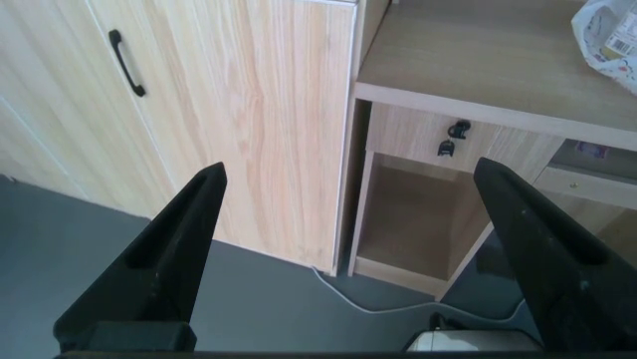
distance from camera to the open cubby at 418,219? Approximately 40.8 in.
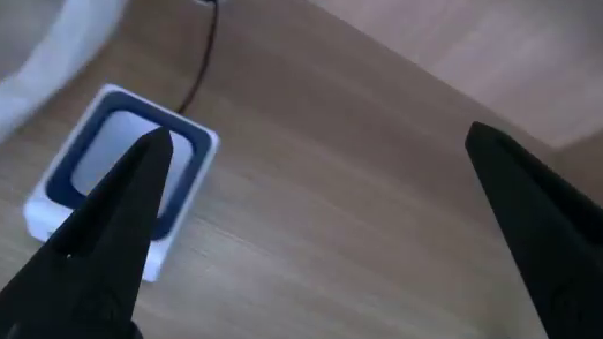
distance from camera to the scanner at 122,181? Approximately 3.6 in.
